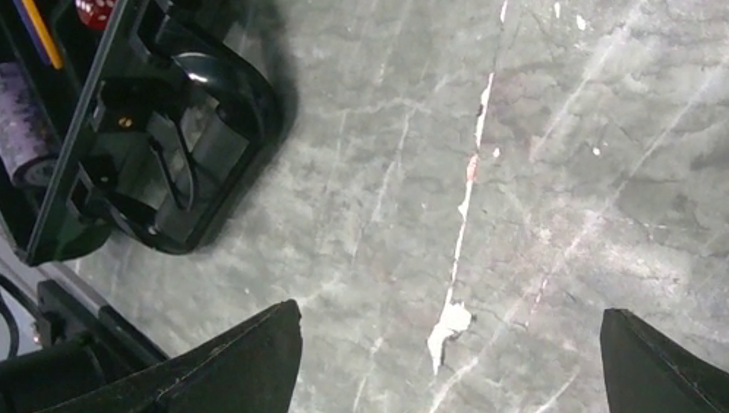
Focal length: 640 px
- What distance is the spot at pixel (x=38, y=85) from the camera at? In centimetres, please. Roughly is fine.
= 42
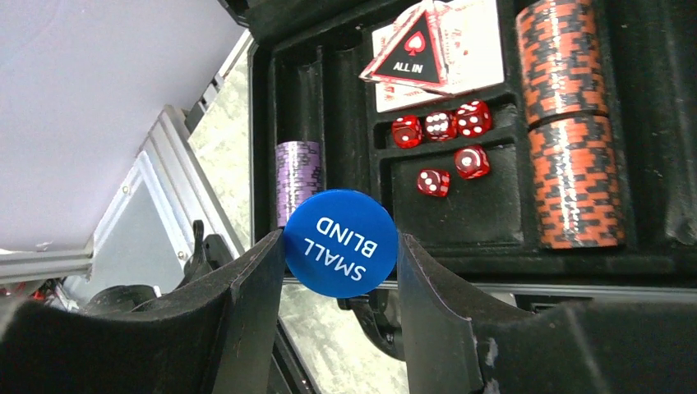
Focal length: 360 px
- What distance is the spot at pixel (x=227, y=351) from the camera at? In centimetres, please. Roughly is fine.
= 8
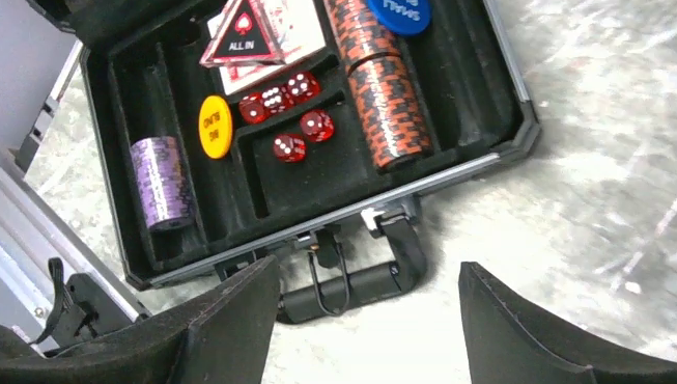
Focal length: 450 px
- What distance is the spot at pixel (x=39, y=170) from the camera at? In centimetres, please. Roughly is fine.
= 49
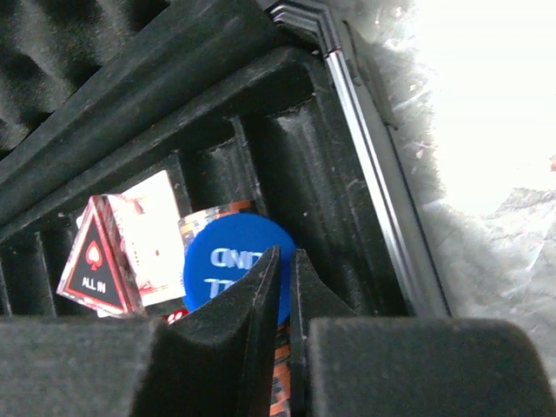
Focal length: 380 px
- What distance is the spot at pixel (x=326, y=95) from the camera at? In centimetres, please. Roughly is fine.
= 13
